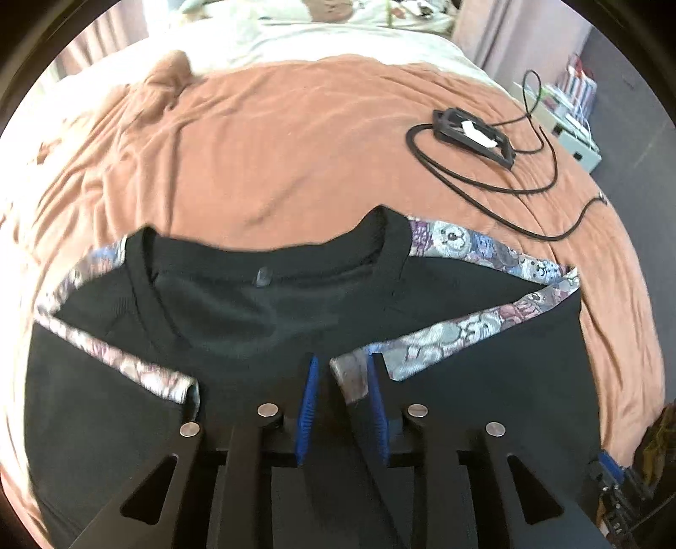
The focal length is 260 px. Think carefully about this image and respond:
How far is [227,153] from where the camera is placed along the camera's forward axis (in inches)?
7.62

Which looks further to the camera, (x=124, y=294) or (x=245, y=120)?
(x=245, y=120)

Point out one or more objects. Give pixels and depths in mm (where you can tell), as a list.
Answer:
- brown blanket [275,148]: 201 mm
- black shirt [254,321]: 158 mm
- printed cuff [351,376]: 140 mm
- coiled cable [431,164]

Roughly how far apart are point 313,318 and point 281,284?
0.105 feet

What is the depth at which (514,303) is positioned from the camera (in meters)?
0.167

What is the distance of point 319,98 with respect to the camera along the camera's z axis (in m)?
0.245

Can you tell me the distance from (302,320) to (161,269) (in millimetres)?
106

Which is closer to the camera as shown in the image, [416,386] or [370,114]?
[416,386]

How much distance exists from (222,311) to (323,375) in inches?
2.96

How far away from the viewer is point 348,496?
117 mm

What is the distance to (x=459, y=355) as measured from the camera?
14.9 cm

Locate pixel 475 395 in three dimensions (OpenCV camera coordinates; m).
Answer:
(0.086, 0.064, 0.140)

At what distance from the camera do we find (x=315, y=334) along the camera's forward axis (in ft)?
0.506

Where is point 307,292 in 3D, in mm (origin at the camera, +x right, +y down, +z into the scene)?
(-20, -1, 165)

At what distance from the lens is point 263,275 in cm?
16.7

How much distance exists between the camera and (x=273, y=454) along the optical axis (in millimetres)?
63

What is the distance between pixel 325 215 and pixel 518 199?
0.197 meters

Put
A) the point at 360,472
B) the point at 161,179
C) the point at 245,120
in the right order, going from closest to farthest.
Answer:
the point at 360,472 < the point at 161,179 < the point at 245,120
